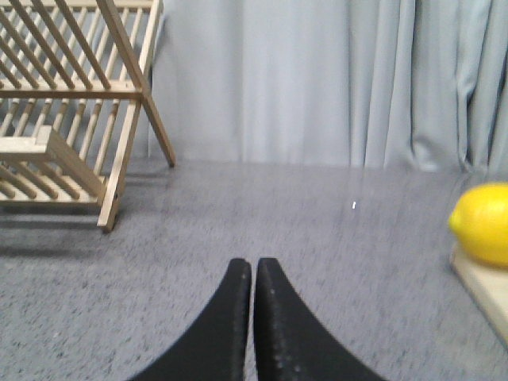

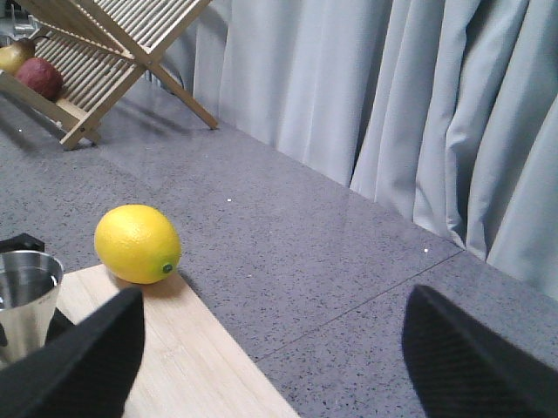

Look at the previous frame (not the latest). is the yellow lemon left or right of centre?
right
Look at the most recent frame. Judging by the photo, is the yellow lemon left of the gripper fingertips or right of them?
left
